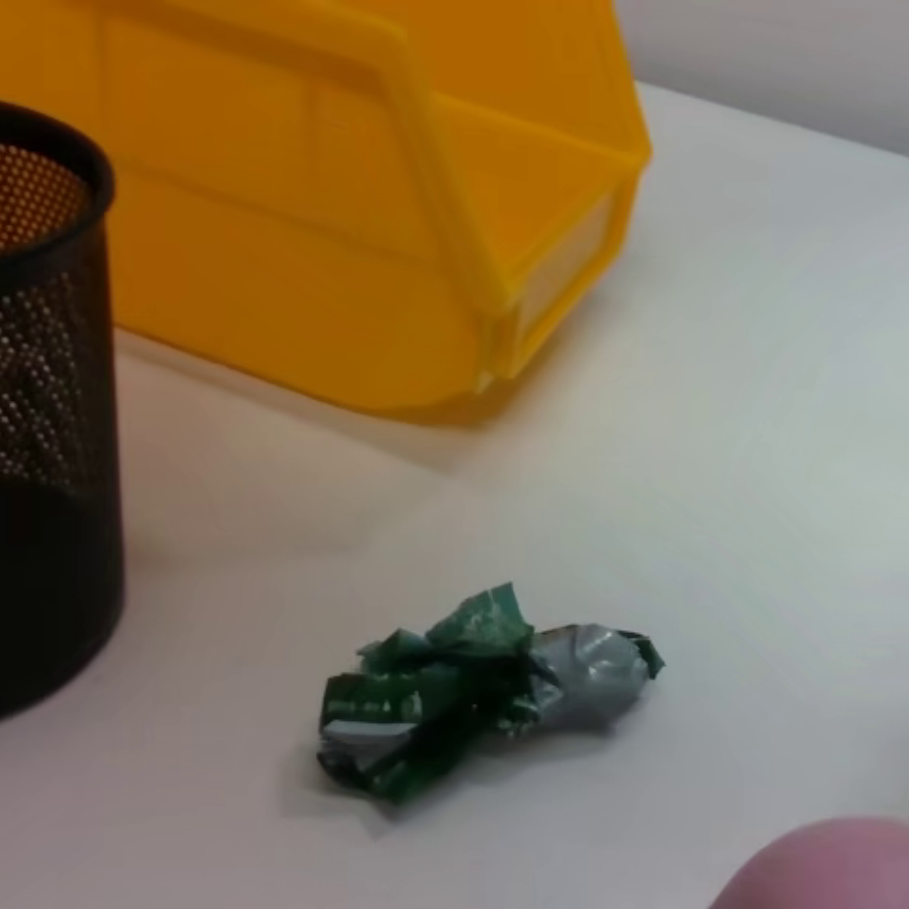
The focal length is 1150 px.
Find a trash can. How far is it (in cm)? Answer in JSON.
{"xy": [52, 502], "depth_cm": 22.9}
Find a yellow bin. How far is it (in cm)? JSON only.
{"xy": [375, 194], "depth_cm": 30.2}
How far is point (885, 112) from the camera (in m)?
0.682
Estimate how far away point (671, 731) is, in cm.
27.2
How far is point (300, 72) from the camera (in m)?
0.291
